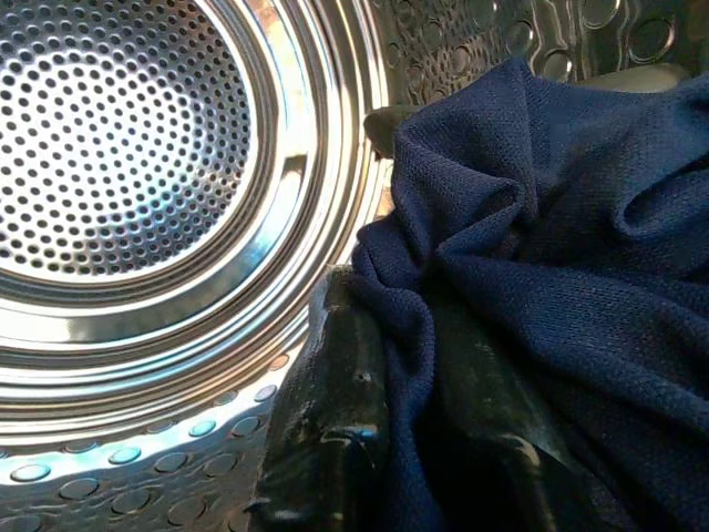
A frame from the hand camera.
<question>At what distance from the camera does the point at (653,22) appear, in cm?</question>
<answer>26.1 centimeters</answer>
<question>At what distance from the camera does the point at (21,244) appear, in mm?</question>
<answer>425 millimeters</answer>
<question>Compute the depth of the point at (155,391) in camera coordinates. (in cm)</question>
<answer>41.4 centimeters</answer>
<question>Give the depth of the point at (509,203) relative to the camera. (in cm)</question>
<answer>7.5 centimeters</answer>
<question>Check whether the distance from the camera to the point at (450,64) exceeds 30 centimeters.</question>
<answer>yes</answer>
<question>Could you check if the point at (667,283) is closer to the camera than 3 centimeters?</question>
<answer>no</answer>
